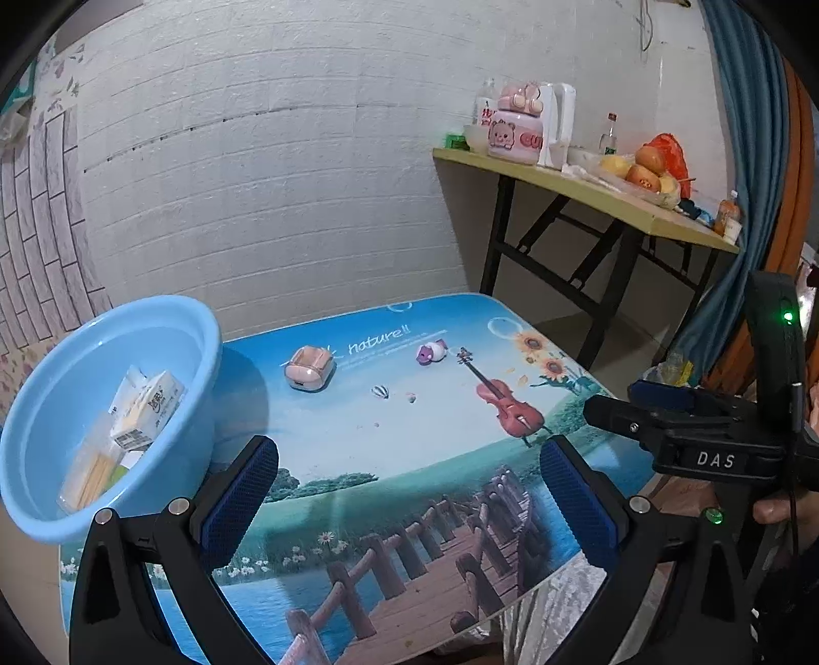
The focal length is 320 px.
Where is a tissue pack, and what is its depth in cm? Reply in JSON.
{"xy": [149, 403], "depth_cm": 14.0}
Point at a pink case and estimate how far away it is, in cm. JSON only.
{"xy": [308, 368], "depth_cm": 27.6}
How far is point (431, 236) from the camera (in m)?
0.846
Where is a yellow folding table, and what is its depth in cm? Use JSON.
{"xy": [588, 189], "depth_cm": 34.8}
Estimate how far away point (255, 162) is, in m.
0.548
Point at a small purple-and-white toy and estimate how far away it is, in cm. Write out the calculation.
Pixel: (431, 352)
Edges: (416, 357), (446, 348)
Size in the image = sqrt((446 - 416)**2 + (357 - 348)**2) = 31 px
Actual size ~ 3.4 cm
Distance = focal length * actual size / size in the image = 320 * 3.4 / 31 = 35.1 cm
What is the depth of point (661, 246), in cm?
98.5
